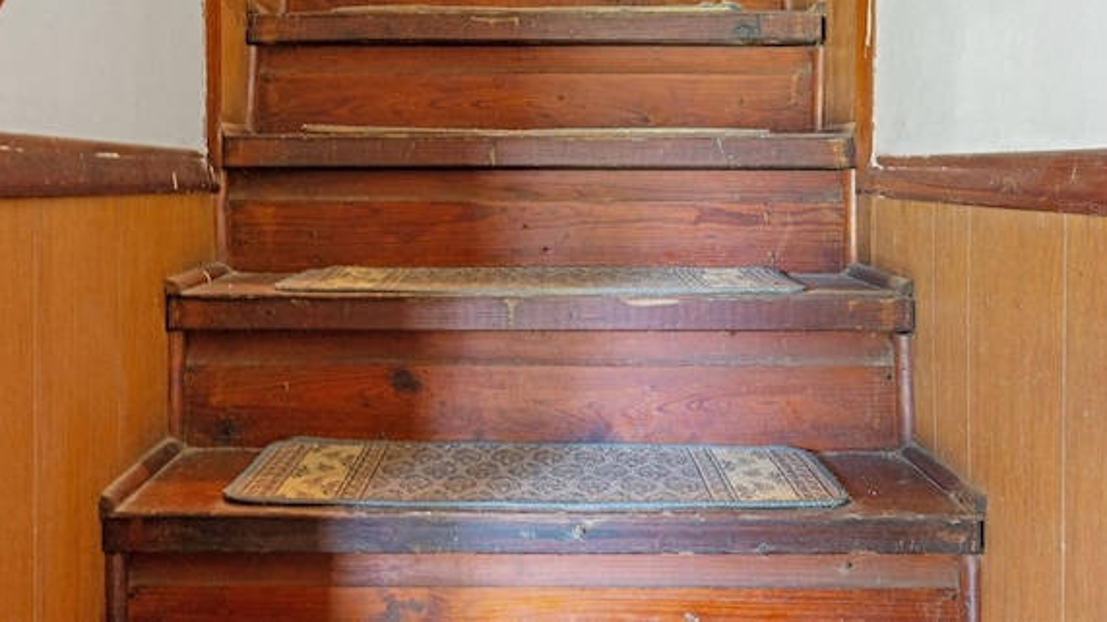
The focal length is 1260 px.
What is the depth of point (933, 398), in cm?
143.5
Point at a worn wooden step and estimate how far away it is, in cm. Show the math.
Pixel: (541, 365)
Edges: (175, 359), (908, 365)
Span in pixels = √((908 − 175)² + (365 − 359)²) = 733 px
True span ≈ 87.2 cm
Depth = focal length × true span / span in pixels = 1260 × 87.2 / 733 = 149.9 cm
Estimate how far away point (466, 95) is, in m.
1.868
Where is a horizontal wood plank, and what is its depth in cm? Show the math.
Pixel: (237, 526)
Edges: (105, 518), (981, 518)
Span in pixels = 981 − 105 = 876 px
True span ≈ 90.4 cm
Depth = focal length × true span / span in pixels = 1260 × 90.4 / 876 = 130.0 cm
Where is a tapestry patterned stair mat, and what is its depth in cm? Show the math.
Pixel: (534, 479)
Edges: (237, 479), (848, 497)
Span in pixels = √((848 − 237)² + (497 − 479)²) = 611 px
True span ≈ 66.9 cm
Depth = focal length × true span / span in pixels = 1260 × 66.9 / 611 = 138.0 cm
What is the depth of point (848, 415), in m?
1.495
